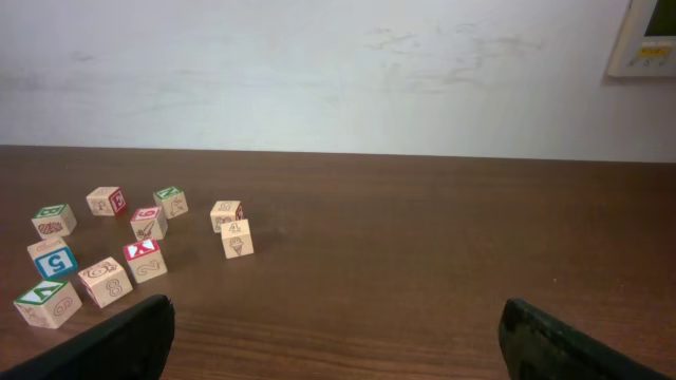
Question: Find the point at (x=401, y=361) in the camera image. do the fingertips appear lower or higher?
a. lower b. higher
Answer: b

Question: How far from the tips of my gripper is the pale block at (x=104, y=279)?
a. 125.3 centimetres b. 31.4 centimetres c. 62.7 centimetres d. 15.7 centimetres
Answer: b

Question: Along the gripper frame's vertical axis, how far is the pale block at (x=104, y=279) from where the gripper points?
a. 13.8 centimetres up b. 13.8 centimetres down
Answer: b

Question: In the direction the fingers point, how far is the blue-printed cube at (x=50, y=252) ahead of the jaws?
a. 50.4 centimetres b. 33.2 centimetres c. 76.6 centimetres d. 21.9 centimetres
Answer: d

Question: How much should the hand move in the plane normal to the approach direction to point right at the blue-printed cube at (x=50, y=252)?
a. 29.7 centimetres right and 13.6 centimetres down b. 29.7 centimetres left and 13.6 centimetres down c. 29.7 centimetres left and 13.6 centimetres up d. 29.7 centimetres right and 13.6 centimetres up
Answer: b

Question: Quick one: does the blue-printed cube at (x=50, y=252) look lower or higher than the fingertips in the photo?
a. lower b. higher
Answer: b

